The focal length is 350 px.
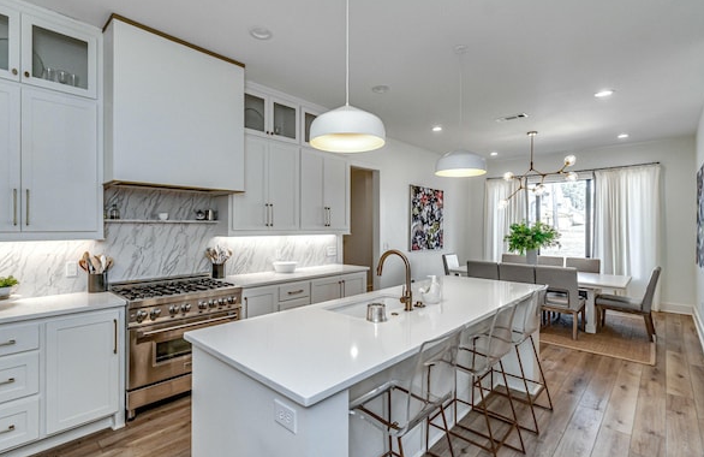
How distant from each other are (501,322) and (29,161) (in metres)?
3.32

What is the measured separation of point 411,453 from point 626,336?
4080 millimetres

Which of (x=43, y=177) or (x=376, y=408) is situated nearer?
(x=376, y=408)

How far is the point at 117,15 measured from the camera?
8.01 feet

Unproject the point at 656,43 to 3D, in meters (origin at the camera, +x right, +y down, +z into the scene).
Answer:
(2.38, -1.44, 2.85)

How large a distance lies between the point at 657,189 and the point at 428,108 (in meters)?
4.40

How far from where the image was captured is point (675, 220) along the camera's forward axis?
5.81m

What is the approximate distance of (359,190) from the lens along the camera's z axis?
5978 mm

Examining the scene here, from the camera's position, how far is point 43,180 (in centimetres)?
235

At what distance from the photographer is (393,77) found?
345cm

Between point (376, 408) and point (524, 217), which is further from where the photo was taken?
point (524, 217)

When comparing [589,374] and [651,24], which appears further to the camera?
[589,374]

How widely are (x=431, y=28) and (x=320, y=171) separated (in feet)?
6.49

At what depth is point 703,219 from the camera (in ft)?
12.8

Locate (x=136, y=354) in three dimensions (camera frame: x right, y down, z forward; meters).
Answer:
(-1.55, 0.90, 2.48)

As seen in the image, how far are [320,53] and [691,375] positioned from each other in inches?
179

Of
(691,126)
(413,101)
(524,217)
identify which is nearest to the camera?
(413,101)

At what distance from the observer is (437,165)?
3.12m

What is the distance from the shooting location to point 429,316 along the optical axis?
2.11 meters

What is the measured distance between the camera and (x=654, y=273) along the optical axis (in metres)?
4.29

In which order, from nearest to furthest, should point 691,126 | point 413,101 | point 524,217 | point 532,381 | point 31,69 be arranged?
point 31,69, point 532,381, point 413,101, point 691,126, point 524,217

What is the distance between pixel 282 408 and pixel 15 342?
1916mm

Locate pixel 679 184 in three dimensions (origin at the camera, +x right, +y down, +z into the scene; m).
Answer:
(5.22, -0.70, 5.79)
